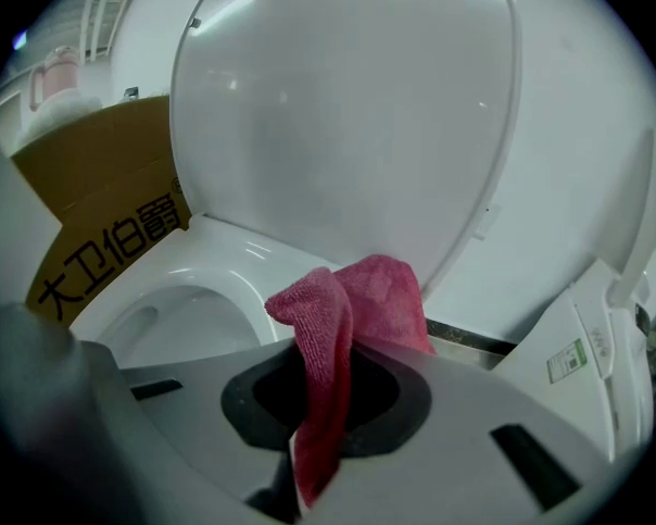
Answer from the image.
> Please report the distance between the lens and the pink cloth at (341, 319). [millimetres]
Seen from the camera, the pink cloth at (341, 319) lies at a depth of 90 mm.
> What's the range from the camera to point (315, 310) (millimetres)?
From the lens, point (315, 310) is about 85 mm away.
> What is the true 3D distance from point (395, 138) to the pink cloth at (341, 319) (millimetres)?
In the real scene, point (395, 138) and the pink cloth at (341, 319) are separated by 110 mm, point to point.
> which one closer to camera, point (403, 314) or point (395, 138)?
Between point (403, 314) and point (395, 138), the one closer to the camera is point (395, 138).
> Along the viewing direction, how far away is point (466, 154) (millimetres)?
Looking through the camera, point (466, 154) is about 63 mm away.
